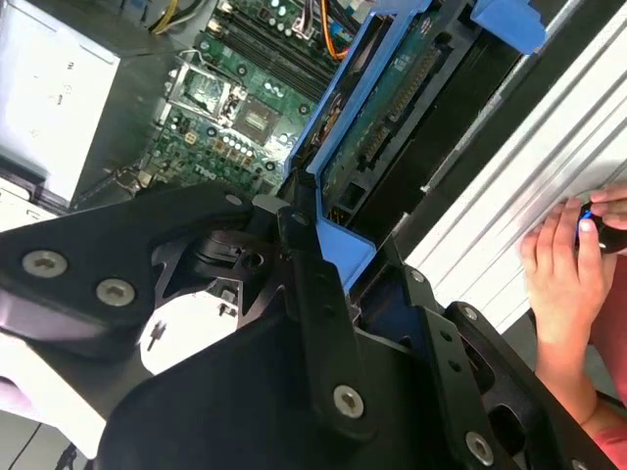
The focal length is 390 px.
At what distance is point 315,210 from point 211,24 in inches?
12.66

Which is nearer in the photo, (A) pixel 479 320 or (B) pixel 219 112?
(A) pixel 479 320

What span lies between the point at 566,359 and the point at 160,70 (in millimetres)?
616

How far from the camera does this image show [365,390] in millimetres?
66

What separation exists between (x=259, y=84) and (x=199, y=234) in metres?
0.35

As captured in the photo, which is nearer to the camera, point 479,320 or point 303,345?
point 303,345

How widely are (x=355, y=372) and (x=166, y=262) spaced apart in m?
0.05

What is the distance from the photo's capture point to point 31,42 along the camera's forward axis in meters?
0.27

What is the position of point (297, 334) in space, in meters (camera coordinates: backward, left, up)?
(-0.073, 0.003, -0.019)

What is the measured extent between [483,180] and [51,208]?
44.9 centimetres

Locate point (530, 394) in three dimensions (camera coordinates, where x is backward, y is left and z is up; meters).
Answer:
(-0.094, -0.053, -0.039)

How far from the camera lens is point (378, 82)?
13.4 cm

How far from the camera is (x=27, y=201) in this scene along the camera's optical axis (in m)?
0.31

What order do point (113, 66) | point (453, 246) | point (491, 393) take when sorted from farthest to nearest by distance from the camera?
point (453, 246)
point (113, 66)
point (491, 393)

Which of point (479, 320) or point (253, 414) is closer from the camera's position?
point (253, 414)

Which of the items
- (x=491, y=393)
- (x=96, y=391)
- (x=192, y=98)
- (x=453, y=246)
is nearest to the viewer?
(x=96, y=391)

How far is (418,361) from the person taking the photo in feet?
0.29

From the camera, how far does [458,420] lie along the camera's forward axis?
0.07 m

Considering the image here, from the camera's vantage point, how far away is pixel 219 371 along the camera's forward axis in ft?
0.22

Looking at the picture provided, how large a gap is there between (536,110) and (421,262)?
22.4 centimetres

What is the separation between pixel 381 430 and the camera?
6.7 centimetres

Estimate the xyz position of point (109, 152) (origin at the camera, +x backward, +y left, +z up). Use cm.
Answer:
(-34.5, 18.1, 7.2)

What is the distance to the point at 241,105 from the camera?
416 millimetres
